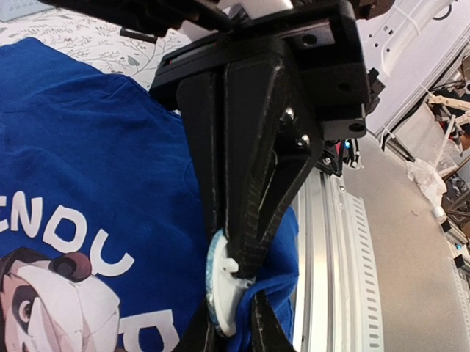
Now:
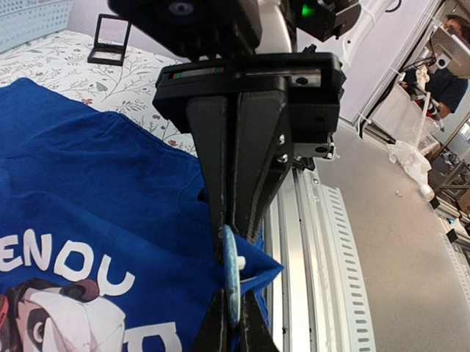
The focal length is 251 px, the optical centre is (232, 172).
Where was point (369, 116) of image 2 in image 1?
[393, 131]
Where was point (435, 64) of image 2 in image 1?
[464, 88]
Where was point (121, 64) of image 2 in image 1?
[154, 42]
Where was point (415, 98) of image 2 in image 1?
[439, 119]
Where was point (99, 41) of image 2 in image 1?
hidden
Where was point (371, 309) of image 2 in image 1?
[383, 325]
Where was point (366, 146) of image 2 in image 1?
[387, 160]
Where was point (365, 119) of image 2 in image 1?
[389, 132]
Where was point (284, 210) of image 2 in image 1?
[311, 213]
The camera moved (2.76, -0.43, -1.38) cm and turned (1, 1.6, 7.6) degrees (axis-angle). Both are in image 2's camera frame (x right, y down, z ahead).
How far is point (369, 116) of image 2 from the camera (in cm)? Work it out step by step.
Match in image 1: (393, 131)
Lens distortion: too large to triangulate
Depth by eye ≈ 60.1 cm
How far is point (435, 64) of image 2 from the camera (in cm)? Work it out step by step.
Match in image 1: (464, 88)
Lens distortion: too large to triangulate
Depth by eye ≈ 53.9 cm
